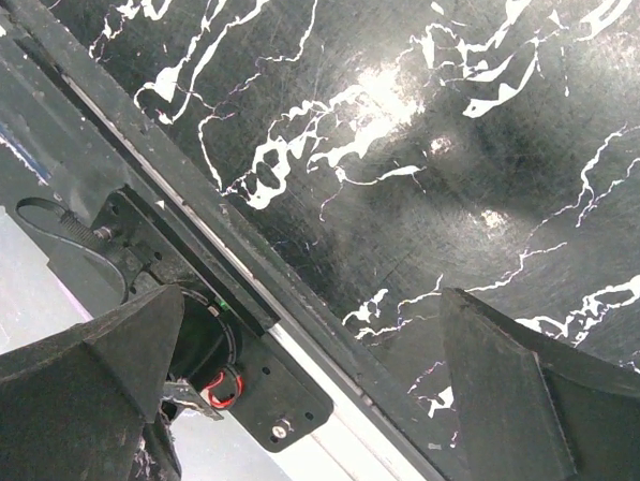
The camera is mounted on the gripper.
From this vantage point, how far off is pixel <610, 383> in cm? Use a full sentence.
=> The distance from the camera to pixel <610, 383> is 6.8cm.
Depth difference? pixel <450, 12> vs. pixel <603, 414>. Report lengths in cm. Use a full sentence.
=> The distance from the camera to pixel <450, 12> exceeds that to pixel <603, 414> by 13.1cm.
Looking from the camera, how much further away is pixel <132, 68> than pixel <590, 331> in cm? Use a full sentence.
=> The difference in camera distance, pixel <132, 68> minus pixel <590, 331>, is 4.8cm.
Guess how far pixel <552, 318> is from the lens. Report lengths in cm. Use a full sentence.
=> The distance between the lens and pixel <552, 318> is 22.1cm.
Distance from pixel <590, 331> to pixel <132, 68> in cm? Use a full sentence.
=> The straight-line distance between pixel <132, 68> and pixel <590, 331> is 27.8cm.
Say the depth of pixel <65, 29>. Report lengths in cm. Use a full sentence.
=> In this image, the depth of pixel <65, 29> is roughly 27.5cm.
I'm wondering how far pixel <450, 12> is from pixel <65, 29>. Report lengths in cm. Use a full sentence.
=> As the crow flies, pixel <65, 29> to pixel <450, 12> is 22.2cm.
